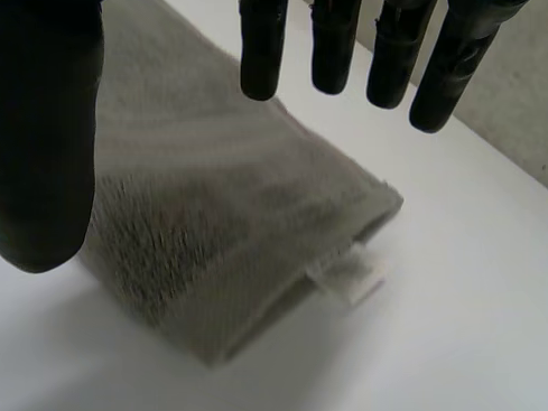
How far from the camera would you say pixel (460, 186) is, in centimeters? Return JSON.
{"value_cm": 47.5}
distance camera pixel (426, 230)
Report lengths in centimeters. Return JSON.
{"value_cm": 40.8}
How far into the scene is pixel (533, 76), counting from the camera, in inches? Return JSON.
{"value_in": 22.6}
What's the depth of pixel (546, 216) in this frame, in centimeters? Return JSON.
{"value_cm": 52.2}
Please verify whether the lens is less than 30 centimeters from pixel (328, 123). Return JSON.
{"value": false}
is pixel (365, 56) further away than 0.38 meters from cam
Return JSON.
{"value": true}
